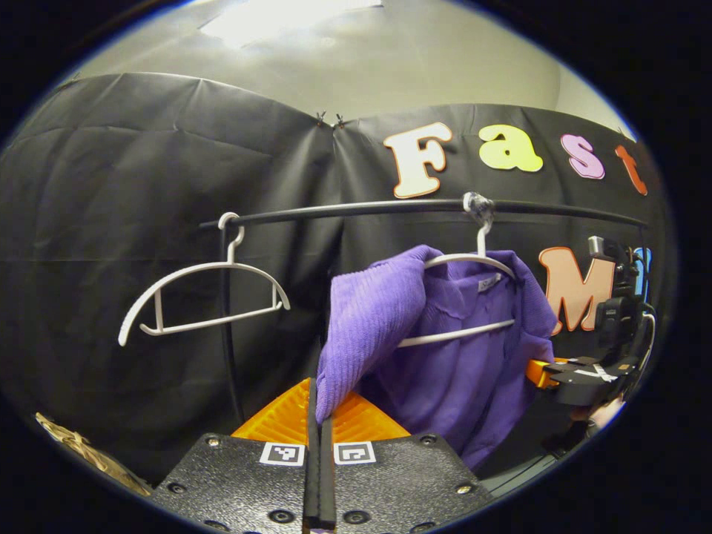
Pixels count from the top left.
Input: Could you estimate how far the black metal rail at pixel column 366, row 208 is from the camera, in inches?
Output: 12.0 inches
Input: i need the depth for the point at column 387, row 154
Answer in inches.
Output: 38.0 inches
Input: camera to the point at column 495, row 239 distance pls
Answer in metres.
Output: 0.643 metres
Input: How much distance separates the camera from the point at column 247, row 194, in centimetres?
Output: 65.7 centimetres
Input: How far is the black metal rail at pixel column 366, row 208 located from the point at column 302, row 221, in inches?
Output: 23.4 inches
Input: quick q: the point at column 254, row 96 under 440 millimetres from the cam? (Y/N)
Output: N
